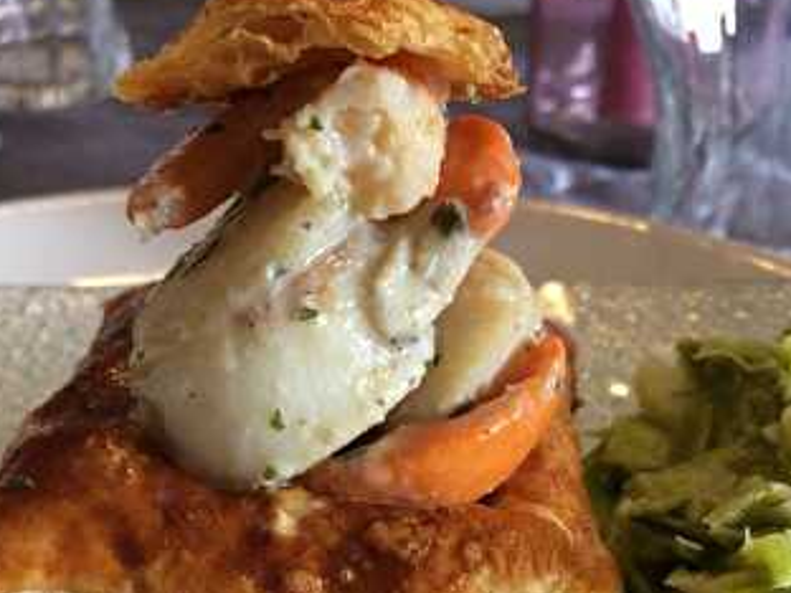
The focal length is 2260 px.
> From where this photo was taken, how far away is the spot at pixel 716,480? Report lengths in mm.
366 mm.
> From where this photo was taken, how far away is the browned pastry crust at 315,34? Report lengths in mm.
318 mm.
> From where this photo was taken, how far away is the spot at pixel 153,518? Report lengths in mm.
330 mm.
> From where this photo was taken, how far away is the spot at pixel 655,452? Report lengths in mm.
388 mm.
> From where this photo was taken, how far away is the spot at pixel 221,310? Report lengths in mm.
329 mm.
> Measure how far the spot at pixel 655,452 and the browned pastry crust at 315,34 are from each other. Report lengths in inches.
4.1 in.
